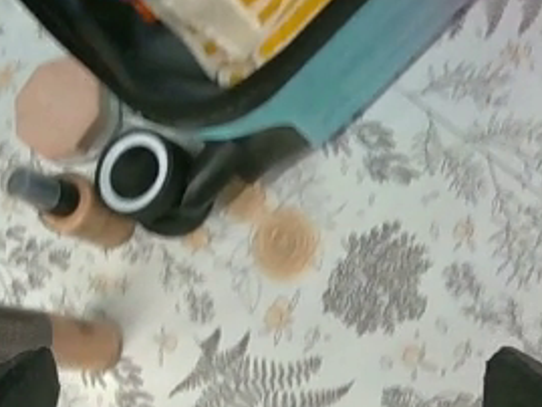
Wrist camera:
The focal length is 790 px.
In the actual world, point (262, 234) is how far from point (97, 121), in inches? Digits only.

5.1

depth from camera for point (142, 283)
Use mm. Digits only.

483

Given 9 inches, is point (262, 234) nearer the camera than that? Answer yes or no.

No.

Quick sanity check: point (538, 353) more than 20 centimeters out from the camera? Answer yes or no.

Yes.

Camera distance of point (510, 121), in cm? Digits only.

42.7

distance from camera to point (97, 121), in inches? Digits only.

19.6

